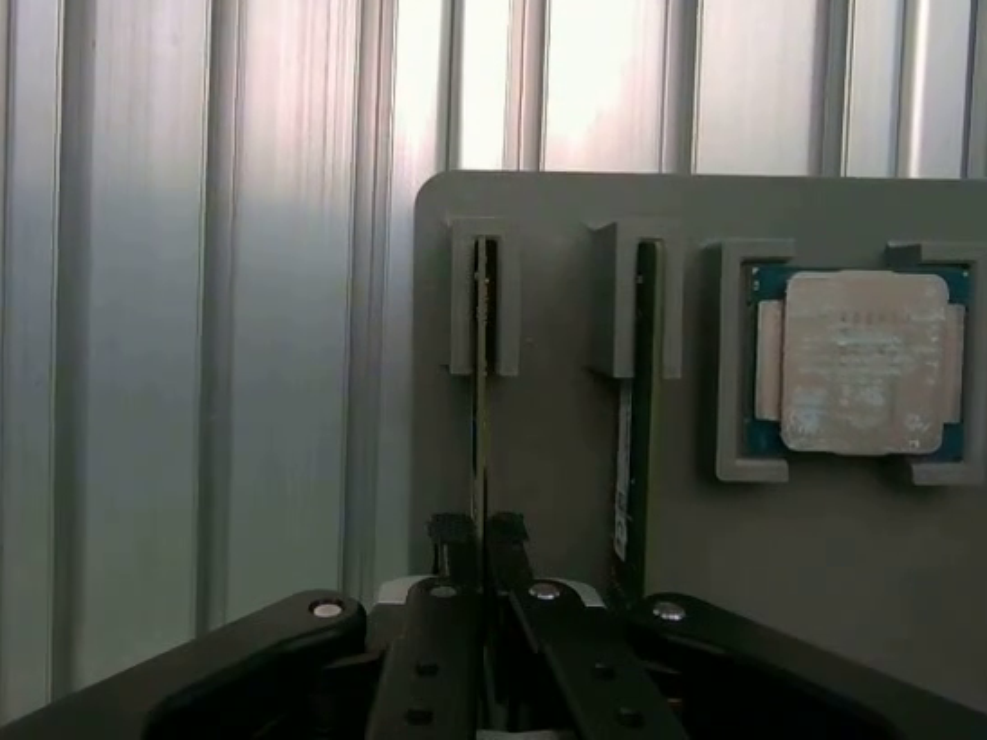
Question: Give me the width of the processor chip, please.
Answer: Around 1.5 inches.

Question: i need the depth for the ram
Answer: Around 6.3 inches.

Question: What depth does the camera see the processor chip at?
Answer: Around 6.5 inches.

